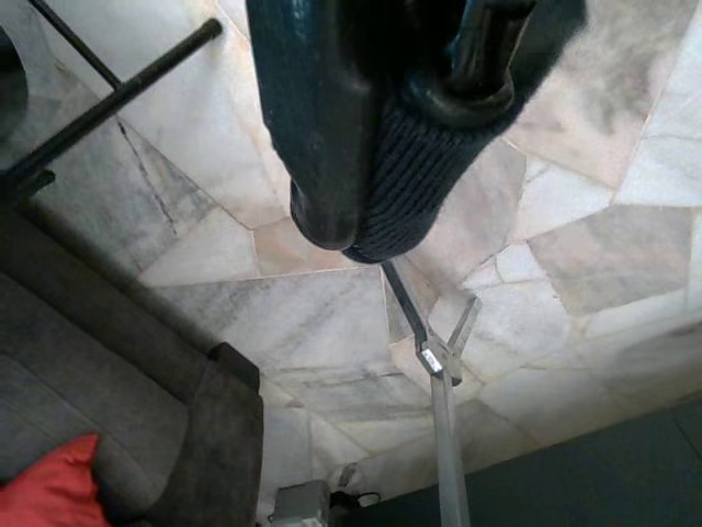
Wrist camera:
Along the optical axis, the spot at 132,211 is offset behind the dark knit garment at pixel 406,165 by 75.0 cm.
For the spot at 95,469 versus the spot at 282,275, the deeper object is the spot at 282,275.
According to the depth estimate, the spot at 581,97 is 66.9 cm from the camera.
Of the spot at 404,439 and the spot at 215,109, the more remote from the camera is the spot at 404,439.
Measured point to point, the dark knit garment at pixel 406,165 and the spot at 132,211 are 86.4 cm apart.
